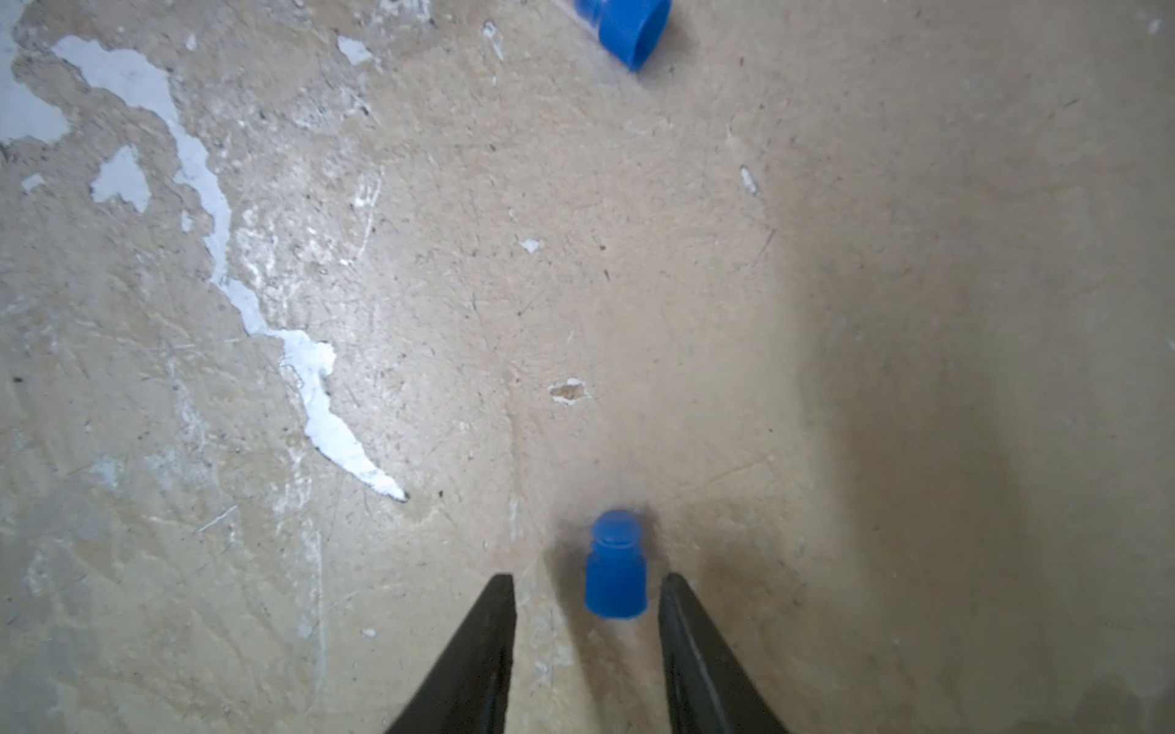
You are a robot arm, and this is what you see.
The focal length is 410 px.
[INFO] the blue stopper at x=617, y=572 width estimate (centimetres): 1.5
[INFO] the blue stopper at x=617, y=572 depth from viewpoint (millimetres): 102
